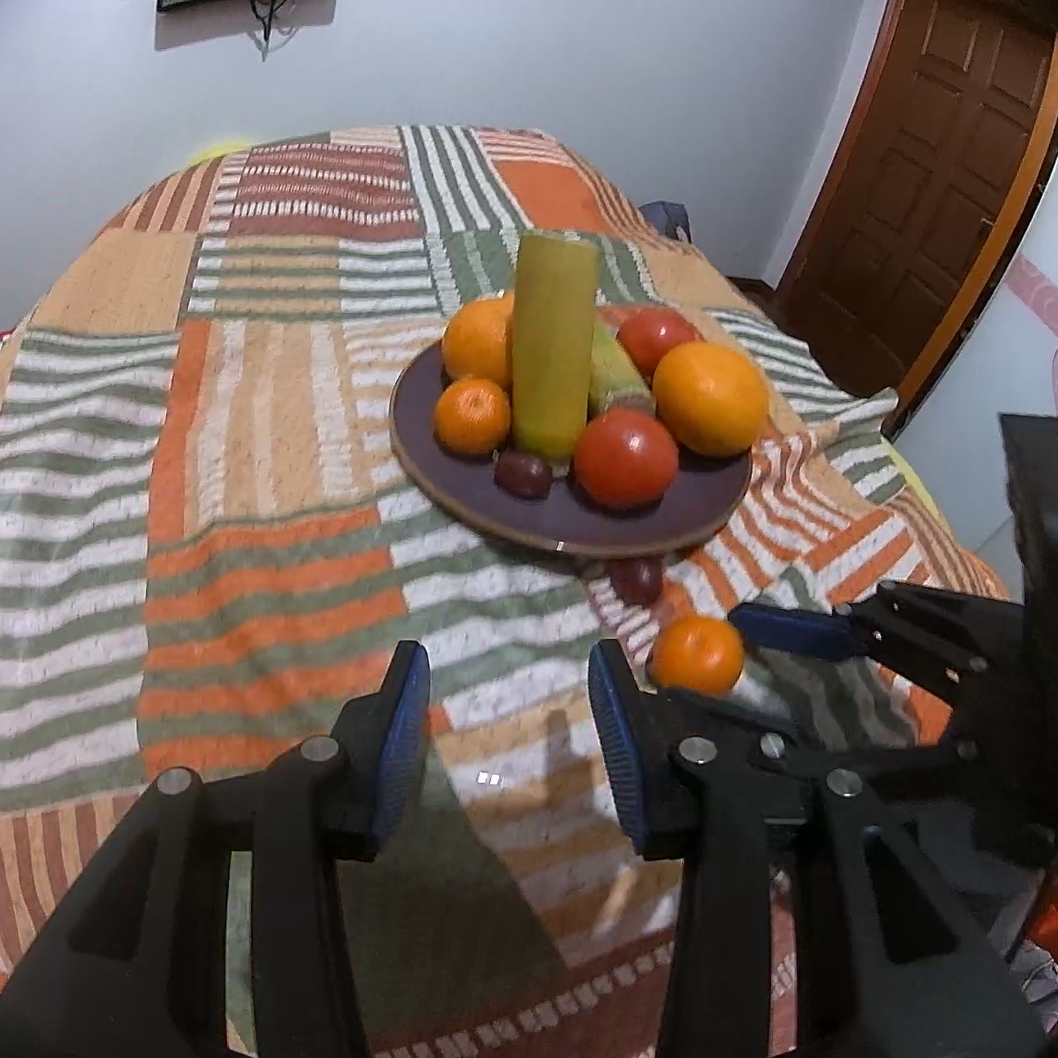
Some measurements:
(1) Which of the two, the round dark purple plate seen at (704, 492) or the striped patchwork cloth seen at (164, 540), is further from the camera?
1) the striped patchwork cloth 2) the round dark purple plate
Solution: 2)
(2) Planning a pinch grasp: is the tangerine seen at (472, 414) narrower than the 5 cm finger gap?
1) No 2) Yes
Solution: 2)
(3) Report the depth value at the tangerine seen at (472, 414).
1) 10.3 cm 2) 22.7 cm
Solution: 2)
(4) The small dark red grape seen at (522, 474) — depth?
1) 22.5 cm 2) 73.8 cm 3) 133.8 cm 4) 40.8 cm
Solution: 1)
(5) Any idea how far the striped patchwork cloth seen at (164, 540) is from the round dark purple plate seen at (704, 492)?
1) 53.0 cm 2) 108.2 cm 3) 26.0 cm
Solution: 3)
